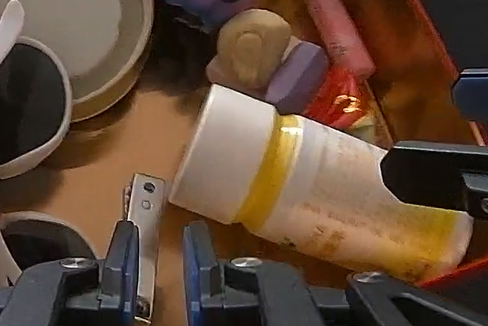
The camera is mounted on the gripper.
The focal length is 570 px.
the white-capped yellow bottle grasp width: 4 centimetres
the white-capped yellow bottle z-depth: 17 centimetres
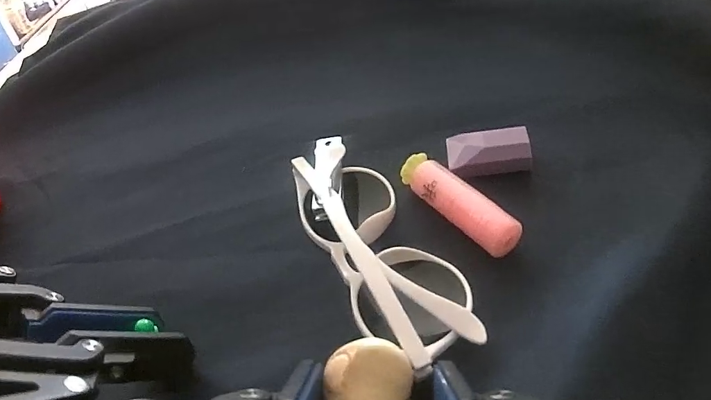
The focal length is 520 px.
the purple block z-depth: 22 centimetres
